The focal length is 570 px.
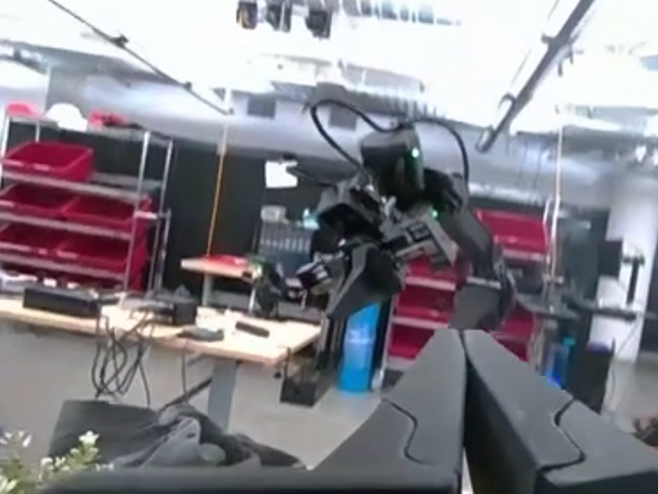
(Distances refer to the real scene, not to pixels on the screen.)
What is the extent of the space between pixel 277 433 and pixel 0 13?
11.863ft

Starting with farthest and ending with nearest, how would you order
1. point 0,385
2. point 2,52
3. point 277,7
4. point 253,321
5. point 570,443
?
point 2,52, point 277,7, point 0,385, point 253,321, point 570,443

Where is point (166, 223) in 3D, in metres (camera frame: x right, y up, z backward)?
(-1.394, 0.205, -5.245)

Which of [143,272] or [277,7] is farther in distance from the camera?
[143,272]

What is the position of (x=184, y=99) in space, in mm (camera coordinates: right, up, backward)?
(-1226, 1271, -5184)

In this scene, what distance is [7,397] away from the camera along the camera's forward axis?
3.31 meters

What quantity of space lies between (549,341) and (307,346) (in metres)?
2.84

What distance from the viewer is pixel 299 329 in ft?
8.69

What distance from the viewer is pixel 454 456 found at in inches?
2.39

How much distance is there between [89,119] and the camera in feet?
16.82

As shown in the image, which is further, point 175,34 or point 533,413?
point 175,34

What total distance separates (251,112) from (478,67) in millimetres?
2015

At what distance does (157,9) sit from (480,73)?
2.48 meters

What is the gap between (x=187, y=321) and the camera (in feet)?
7.71

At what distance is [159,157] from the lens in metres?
5.19

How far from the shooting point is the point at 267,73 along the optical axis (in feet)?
16.48

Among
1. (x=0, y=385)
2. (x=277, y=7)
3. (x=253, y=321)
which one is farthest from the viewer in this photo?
(x=277, y=7)

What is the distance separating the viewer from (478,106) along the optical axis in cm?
492.7

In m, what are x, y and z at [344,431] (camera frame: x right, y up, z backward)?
(0.103, -1.134, -3.505)

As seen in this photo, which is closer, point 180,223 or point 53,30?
point 53,30

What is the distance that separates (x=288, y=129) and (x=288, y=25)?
3.182 ft

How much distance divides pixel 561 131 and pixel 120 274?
400.3 centimetres

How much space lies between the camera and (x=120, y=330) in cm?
211.3
